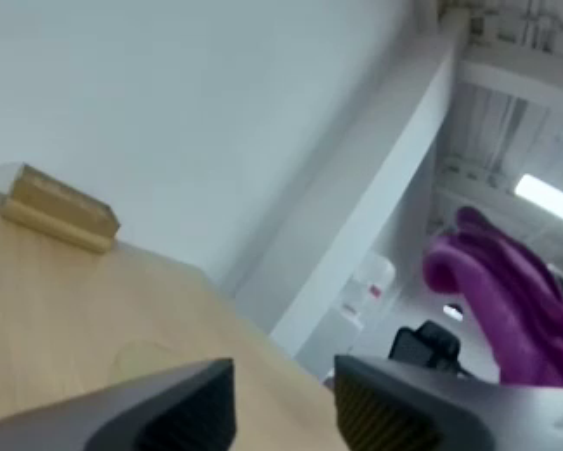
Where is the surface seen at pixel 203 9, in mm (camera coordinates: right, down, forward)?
(-185, -528, 520)

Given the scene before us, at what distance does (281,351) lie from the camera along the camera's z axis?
0.65 m

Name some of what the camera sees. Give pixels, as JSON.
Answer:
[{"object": "cloth", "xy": [517, 304]}]

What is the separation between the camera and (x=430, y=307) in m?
3.46

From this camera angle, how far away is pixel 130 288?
471mm

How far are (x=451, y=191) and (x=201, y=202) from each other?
2.98m

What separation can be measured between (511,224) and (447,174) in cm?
93.8

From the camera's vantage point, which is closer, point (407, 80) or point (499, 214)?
point (407, 80)

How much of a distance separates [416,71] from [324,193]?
2.715 ft

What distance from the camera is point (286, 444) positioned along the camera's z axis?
0.31m

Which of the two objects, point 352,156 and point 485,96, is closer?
point 352,156

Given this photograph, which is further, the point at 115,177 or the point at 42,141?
the point at 115,177

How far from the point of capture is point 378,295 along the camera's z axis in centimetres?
160.1

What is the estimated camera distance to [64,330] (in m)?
0.26

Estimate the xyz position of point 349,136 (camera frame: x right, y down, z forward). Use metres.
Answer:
(0.318, -0.421, 1.182)

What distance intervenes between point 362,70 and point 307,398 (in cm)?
125.2

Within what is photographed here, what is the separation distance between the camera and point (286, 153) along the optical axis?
975mm

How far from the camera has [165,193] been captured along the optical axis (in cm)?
69.4
